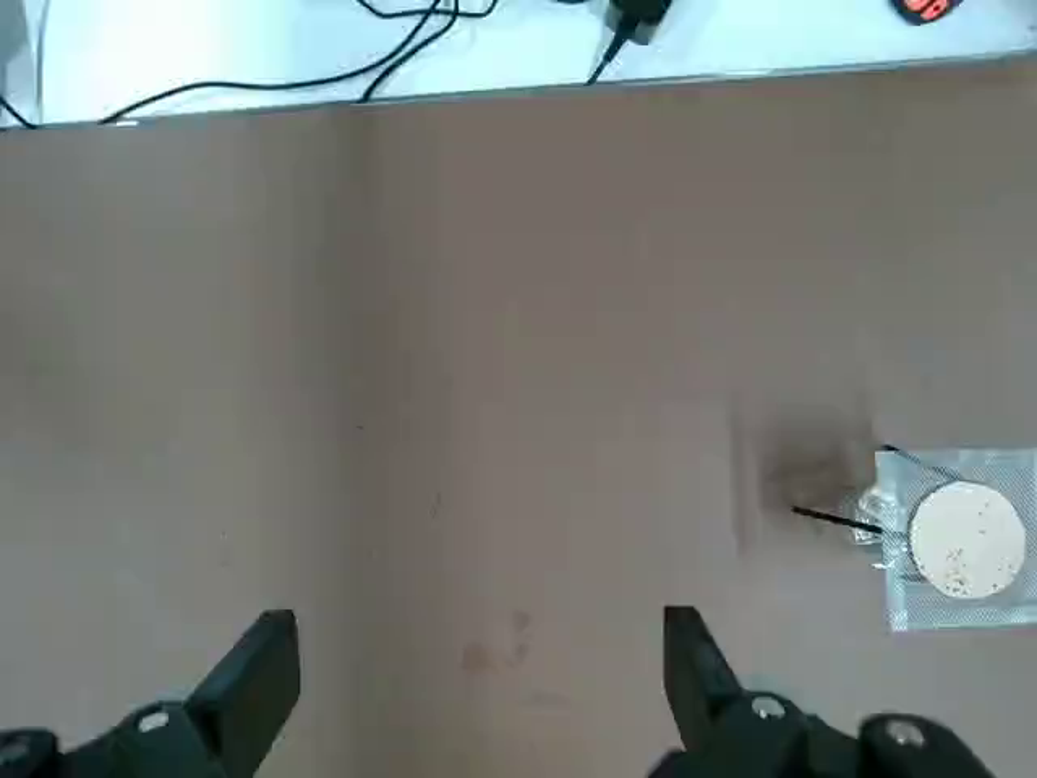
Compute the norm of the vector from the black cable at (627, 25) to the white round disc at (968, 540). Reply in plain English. Around 51.8 cm, point to point.
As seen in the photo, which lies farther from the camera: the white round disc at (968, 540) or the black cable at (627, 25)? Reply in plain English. My answer is the black cable.
